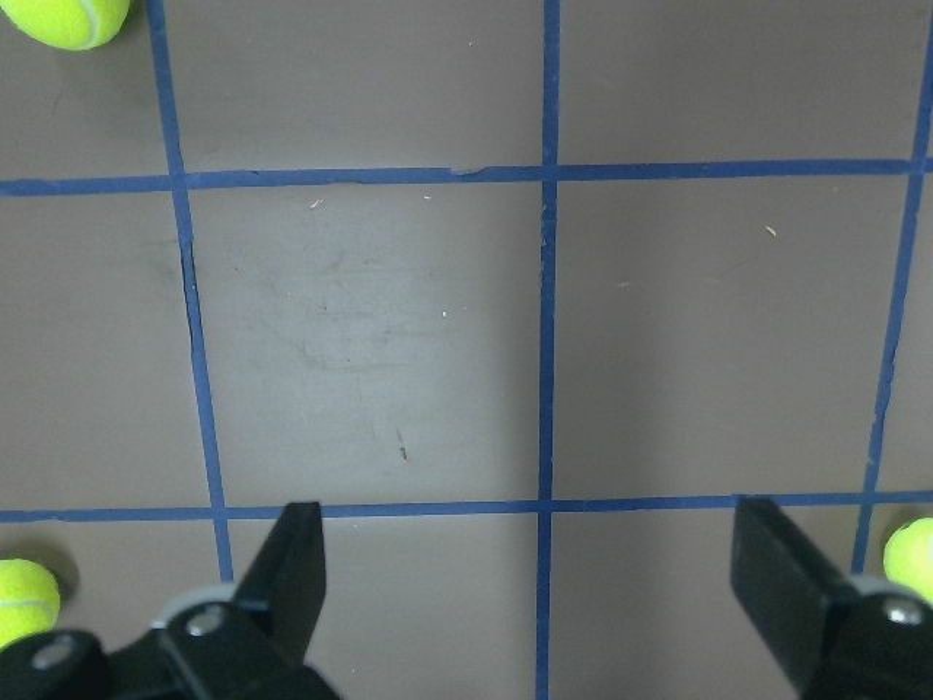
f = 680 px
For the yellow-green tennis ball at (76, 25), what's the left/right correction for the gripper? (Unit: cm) 23.7 centimetres to the left
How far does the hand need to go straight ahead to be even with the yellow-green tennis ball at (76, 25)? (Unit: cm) 24.6 centimetres
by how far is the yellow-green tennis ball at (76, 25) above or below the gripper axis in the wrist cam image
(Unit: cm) 16.7 centimetres up
